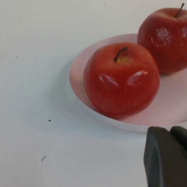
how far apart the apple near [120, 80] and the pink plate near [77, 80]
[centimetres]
My estimate is 11.0 centimetres.
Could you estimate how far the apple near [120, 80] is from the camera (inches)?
Close to 8.9 inches.
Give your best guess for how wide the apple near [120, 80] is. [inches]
My estimate is 3.0 inches.
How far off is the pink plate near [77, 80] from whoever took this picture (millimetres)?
Approximately 328 millimetres.
